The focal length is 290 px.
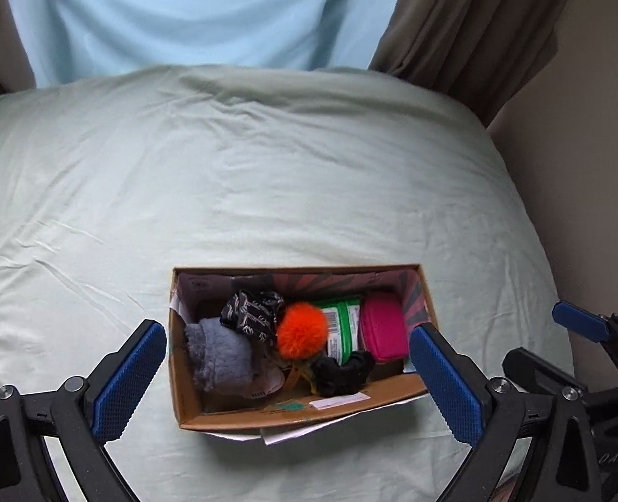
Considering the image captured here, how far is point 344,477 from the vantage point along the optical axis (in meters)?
0.307

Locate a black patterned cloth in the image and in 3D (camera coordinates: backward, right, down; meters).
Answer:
[253,315], at (-0.279, -0.055, 0.065)

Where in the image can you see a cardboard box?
(288,412)

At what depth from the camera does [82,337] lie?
0.974 ft

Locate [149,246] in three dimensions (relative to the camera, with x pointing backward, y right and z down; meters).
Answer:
(-0.383, -0.236, -0.005)

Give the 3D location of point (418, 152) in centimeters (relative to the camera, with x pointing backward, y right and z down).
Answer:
(-62.3, 26.3, -23.1)

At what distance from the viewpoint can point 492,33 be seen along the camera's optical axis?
59.9cm

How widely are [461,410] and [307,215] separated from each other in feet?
1.382

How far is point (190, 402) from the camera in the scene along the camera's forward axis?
26.4 centimetres

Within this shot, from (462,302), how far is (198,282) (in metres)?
0.448

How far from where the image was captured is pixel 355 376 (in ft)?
1.046

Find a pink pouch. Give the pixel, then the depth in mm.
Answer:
(384, 326), 374 mm

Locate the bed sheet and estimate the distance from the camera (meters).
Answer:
(241, 179), 0.476 meters

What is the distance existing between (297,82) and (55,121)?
1.936ft

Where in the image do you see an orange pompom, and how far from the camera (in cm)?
(302, 329), 31.6 cm

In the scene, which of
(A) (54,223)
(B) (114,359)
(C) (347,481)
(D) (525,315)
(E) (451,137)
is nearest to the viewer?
(B) (114,359)

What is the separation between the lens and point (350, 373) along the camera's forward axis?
316 millimetres

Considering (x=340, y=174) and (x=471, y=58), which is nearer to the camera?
(x=340, y=174)

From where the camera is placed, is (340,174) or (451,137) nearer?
(340,174)

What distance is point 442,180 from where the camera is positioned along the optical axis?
606 millimetres

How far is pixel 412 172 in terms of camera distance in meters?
0.589

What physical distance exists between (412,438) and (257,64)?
1082mm

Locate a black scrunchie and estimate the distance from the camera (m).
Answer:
[343, 371], 0.315 m
